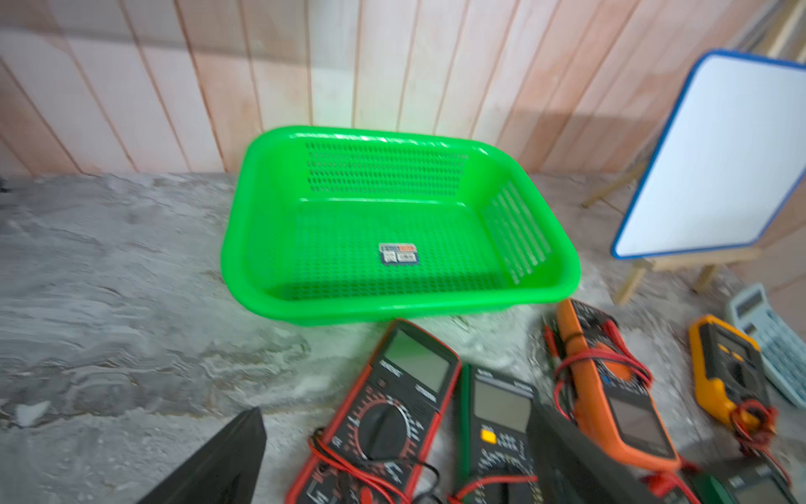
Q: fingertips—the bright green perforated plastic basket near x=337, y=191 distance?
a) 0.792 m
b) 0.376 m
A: b
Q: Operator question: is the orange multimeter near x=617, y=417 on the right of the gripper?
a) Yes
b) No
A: a
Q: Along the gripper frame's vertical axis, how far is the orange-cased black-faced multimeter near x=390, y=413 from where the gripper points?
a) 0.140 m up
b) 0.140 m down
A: b
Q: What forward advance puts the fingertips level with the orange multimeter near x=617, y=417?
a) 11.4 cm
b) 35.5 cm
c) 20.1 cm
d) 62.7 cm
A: a
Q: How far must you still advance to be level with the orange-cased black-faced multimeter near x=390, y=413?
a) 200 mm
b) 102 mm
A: b
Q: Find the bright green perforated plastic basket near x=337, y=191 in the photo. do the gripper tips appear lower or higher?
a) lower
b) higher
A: a
